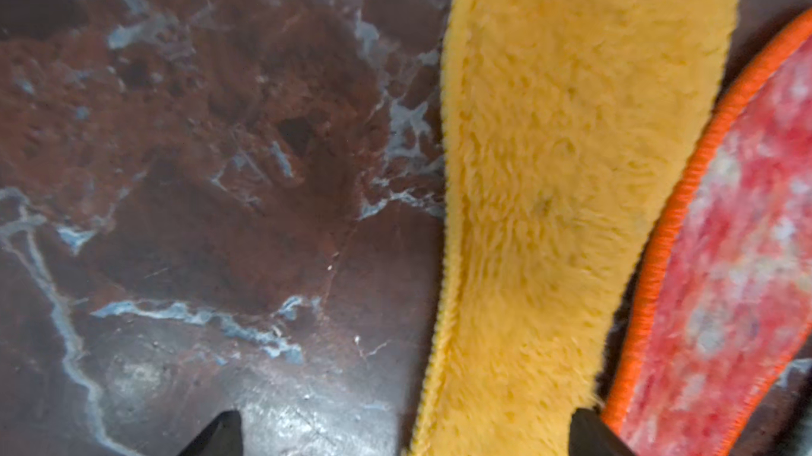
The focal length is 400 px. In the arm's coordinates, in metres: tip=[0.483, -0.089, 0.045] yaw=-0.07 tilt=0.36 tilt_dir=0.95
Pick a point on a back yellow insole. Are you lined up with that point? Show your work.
Back yellow insole: at (568, 160)
Going straight down, the gripper lands at: (390, 366)
Offset right in the picture ~ 0.048 m
Offset up in the picture ~ 0.059 m
Picture right, in the arm's axes = (cos(yaw), sin(yaw)) = (cos(-0.07), sin(-0.07)) = (0.998, -0.070)
Picture up, in the arm's axes = (-sin(yaw), cos(yaw)) = (0.070, 0.998)
Move = offset right * picture right + offset up * picture up = 0.048 * (0.998, -0.070) + 0.059 * (0.070, 0.998) = (0.052, 0.056) m
Goal = tip + move = (0.483, -0.089) + (0.052, 0.056) = (0.535, -0.033) m
Distance to move = sqrt(0.052**2 + 0.056**2) = 0.076 m
Lined up (within 0.02 m)? 0.076 >= 0.02, so no
